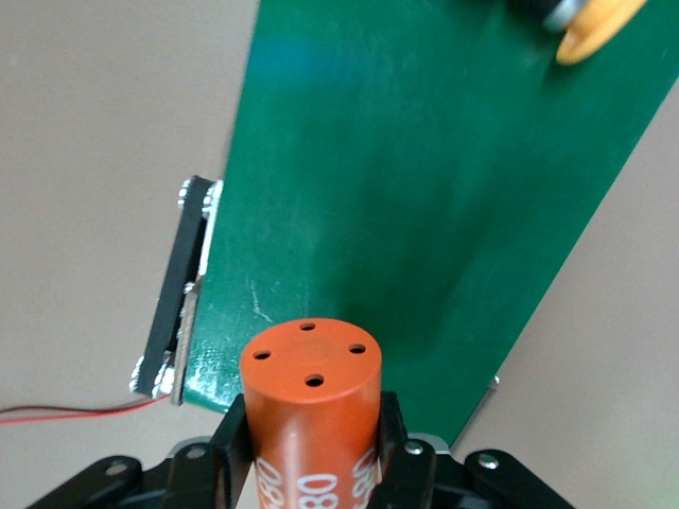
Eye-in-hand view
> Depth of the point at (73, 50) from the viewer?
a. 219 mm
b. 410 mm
a.
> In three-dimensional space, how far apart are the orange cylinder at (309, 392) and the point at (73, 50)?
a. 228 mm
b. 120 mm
a.
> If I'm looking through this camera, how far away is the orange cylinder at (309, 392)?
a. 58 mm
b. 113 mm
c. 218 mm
b.
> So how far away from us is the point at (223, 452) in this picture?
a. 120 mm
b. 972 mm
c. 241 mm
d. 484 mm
a.
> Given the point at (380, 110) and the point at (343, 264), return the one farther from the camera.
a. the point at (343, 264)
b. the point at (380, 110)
a.
